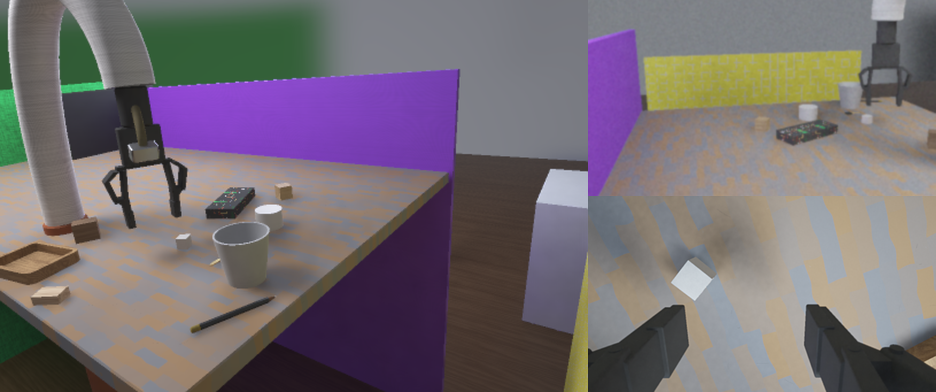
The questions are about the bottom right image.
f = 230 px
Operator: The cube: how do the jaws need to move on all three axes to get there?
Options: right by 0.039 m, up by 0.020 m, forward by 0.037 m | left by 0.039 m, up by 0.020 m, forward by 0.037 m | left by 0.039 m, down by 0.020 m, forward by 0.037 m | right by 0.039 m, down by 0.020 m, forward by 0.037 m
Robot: left by 0.039 m, up by 0.020 m, forward by 0.037 m
